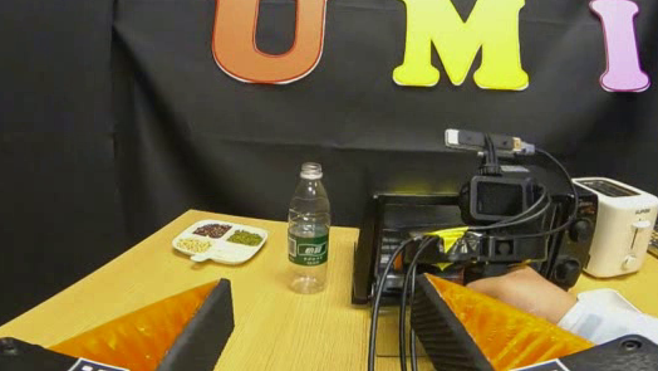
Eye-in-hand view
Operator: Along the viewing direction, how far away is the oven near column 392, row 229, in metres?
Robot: 0.503 meters
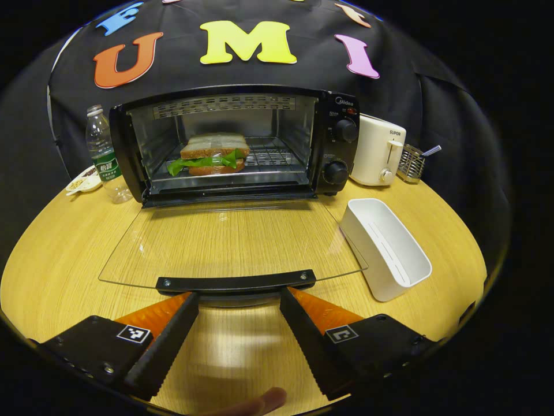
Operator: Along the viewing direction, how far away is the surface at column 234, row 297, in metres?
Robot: 0.133 meters
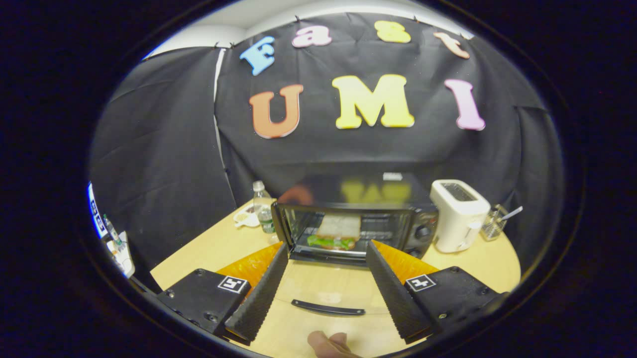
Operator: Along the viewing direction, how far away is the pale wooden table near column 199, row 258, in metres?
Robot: 0.358 meters
